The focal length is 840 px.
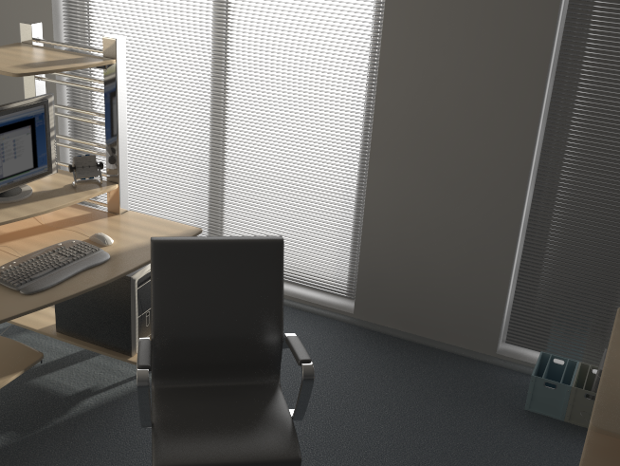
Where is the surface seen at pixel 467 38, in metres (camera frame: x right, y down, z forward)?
(0.73, -0.90, 3.89)

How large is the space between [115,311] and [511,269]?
1.94 m

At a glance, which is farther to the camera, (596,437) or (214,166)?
(214,166)

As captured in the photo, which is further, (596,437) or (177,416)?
(177,416)

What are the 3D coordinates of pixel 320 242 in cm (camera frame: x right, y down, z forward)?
(6, 5, 467)

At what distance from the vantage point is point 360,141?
4.49 meters

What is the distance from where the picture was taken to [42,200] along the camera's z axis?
145 inches

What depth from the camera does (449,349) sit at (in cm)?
446

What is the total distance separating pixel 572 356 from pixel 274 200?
1.78 metres

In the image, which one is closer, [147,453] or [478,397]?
[147,453]

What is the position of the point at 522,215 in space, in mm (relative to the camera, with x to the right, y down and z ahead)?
(1041, -84, 4128)

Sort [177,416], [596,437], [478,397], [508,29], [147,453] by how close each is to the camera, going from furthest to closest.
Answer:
[478,397] > [508,29] > [147,453] > [177,416] > [596,437]

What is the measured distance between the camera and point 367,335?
4565 millimetres

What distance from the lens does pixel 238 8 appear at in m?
4.39

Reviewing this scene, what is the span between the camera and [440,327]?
176 inches

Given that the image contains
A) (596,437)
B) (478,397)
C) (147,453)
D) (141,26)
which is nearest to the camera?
(596,437)

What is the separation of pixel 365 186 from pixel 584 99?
1184mm

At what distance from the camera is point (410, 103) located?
4114 millimetres

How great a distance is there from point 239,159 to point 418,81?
3.88 feet

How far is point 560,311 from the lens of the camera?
13.9ft

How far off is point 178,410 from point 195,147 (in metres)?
2.17

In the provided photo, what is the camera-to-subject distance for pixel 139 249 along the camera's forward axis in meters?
3.66

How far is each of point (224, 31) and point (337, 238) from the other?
4.17ft
